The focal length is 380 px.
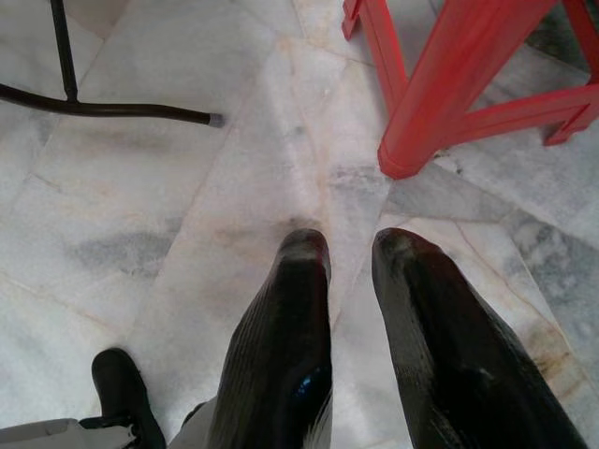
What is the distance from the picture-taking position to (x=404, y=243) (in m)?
0.083

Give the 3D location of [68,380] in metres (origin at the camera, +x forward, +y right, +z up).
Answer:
(0.644, -0.397, -0.272)

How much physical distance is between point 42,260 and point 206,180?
1.087 feet

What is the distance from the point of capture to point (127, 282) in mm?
667

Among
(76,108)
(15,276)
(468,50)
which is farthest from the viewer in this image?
(15,276)

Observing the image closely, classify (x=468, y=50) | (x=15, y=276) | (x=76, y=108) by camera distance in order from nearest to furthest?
(x=468, y=50), (x=76, y=108), (x=15, y=276)

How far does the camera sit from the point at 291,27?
75.0 centimetres

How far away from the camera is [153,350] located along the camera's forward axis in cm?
64.3

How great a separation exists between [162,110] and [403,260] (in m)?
0.649

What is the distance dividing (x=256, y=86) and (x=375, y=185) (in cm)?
29.8

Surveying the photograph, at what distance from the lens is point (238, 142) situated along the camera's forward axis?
70.9 centimetres

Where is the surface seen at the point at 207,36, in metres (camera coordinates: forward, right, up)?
(0.760, -0.190, 0.372)

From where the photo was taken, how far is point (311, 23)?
29.46 inches

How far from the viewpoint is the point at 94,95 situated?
29.53 inches

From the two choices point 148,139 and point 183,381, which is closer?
point 183,381

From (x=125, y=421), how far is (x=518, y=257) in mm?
687

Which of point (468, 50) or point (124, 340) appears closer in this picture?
point (468, 50)

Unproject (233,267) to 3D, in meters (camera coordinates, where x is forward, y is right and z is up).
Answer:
(0.662, -0.119, -0.081)

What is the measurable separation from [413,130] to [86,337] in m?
0.633

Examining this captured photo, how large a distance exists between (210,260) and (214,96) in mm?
316

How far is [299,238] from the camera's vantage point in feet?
0.305

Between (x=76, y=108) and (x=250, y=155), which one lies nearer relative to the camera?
(x=76, y=108)

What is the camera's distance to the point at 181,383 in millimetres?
630
